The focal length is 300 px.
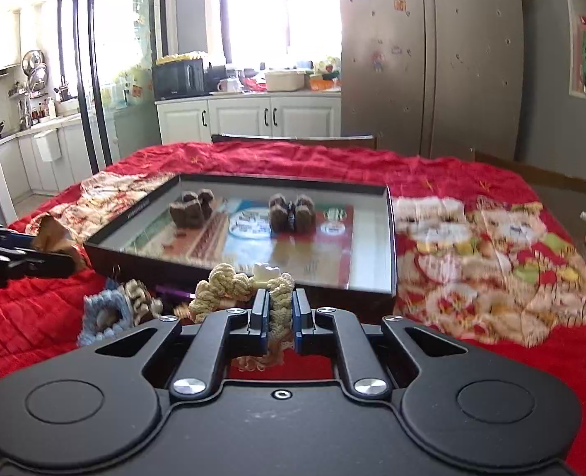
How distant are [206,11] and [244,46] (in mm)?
433

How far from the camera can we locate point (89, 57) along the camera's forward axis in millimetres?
1346

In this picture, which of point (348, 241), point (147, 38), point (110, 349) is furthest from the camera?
point (147, 38)

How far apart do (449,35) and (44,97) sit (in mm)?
4108

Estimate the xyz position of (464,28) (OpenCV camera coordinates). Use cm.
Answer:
(78.6, -92.1, 98.8)

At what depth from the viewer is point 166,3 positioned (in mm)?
1785

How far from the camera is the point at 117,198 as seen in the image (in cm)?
48.8

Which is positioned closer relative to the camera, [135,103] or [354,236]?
[354,236]

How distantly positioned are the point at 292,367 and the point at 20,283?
13.89 inches

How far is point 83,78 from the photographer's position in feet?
4.527

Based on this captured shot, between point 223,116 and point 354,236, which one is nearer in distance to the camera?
point 354,236

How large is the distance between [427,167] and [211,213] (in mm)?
418

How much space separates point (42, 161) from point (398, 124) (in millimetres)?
3263

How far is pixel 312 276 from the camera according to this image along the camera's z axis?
0.293 m

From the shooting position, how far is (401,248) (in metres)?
0.338

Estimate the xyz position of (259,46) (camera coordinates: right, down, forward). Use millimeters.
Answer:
(-241, -1450, 2013)

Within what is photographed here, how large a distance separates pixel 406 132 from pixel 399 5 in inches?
24.10

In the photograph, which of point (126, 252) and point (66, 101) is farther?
point (66, 101)

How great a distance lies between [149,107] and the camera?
2.016 metres

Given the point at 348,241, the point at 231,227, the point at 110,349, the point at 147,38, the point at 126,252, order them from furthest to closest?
the point at 147,38 > the point at 231,227 > the point at 348,241 > the point at 126,252 > the point at 110,349

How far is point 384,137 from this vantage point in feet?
4.474

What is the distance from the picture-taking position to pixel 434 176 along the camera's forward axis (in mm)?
517

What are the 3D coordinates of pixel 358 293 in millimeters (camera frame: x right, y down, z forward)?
(48, 41, 223)
